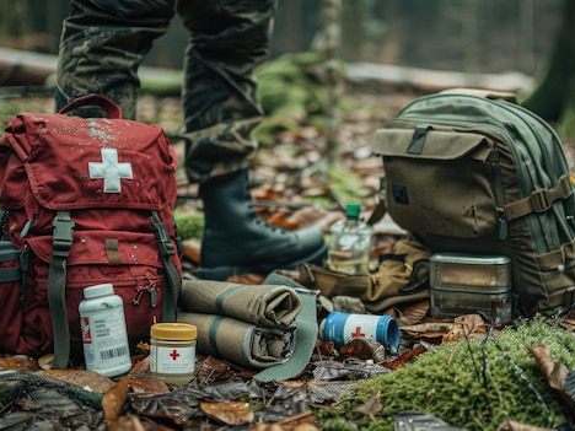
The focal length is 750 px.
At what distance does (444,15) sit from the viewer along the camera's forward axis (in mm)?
22499

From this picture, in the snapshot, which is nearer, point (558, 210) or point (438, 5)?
point (558, 210)

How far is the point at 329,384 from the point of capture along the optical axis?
2.28 m

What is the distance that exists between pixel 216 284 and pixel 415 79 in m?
9.29

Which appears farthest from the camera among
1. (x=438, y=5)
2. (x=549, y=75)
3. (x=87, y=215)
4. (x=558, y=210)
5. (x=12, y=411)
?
(x=438, y=5)

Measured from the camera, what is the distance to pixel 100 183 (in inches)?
98.8

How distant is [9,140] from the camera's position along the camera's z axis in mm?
2518

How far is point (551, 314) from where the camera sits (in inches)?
118

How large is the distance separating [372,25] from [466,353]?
63.7ft

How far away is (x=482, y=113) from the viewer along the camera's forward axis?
3088 millimetres

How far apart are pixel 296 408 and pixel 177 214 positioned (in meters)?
2.54

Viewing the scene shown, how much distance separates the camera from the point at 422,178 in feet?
10.3

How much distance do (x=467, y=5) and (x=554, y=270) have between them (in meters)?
19.9

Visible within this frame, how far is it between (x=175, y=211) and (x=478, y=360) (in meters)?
2.89

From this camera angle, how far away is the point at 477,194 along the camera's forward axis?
119 inches

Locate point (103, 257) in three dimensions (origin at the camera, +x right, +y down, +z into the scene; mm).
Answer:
(-599, 136, 2449)

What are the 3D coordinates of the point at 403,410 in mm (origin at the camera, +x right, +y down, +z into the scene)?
(319, 536, 2038)

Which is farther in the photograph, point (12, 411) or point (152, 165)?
point (152, 165)

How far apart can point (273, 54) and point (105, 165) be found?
17.0m

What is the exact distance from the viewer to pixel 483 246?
310 centimetres

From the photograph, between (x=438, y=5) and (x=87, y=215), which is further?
(x=438, y=5)

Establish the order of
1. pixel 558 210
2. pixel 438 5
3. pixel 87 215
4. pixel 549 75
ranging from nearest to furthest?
pixel 87 215, pixel 558 210, pixel 549 75, pixel 438 5

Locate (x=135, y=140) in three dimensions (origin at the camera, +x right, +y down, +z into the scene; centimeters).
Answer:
(-54, -27, 265)
